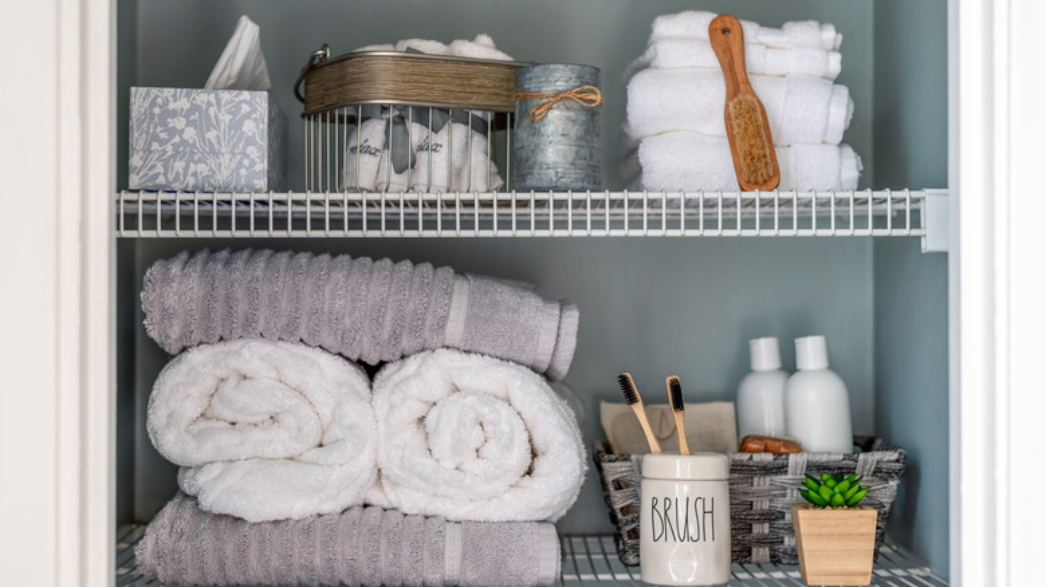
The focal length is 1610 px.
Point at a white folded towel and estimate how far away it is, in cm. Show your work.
Location: (718, 164)
Edge pixels: (624, 164), (860, 166)
Apparent size = √((860 − 624)² + (166 − 164)²) = 236 px
Actual size ≈ 19.9 cm
Distance = focal length × actual size / apparent size = 1610 × 19.9 / 236 = 135.8 cm
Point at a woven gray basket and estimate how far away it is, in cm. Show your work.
Location: (754, 495)
Edge pixels: (609, 508), (899, 481)
Apparent size = √((899 − 609)² + (508 − 481)²) = 291 px
Actual size ≈ 24.9 cm
Distance = focal length × actual size / apparent size = 1610 × 24.9 / 291 = 137.8 cm
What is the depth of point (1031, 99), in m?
1.173
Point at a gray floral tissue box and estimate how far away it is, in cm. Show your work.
Location: (207, 141)
Edge pixels: (130, 134), (286, 148)
Apparent size = √((286 − 130)² + (148 − 134)²) = 157 px
Actual size ≈ 12.7 cm
Distance = focal length × actual size / apparent size = 1610 × 12.7 / 157 = 130.2 cm
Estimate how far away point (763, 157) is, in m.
1.334
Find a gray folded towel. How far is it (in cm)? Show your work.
Location: (356, 306)
Edge pixels: (142, 290), (577, 326)
Apparent size = √((577 − 142)² + (326 − 290)²) = 436 px
Actual size ≈ 36.2 cm
Distance = focal length × actual size / apparent size = 1610 × 36.2 / 436 = 133.7 cm
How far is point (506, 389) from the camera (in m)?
1.334
